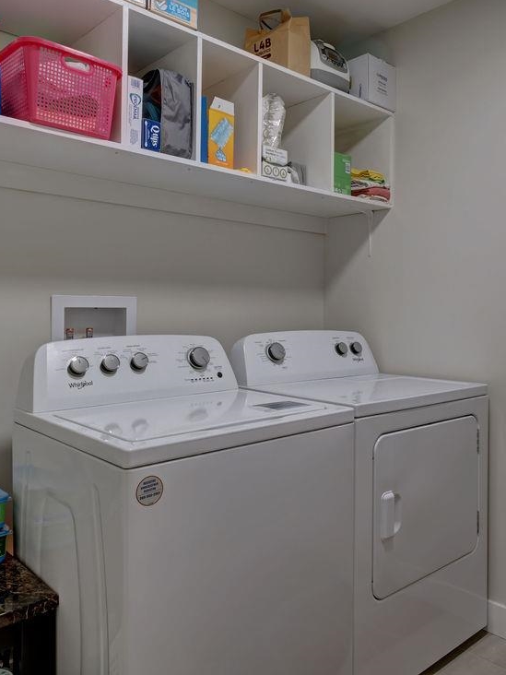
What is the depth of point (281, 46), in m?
1.986
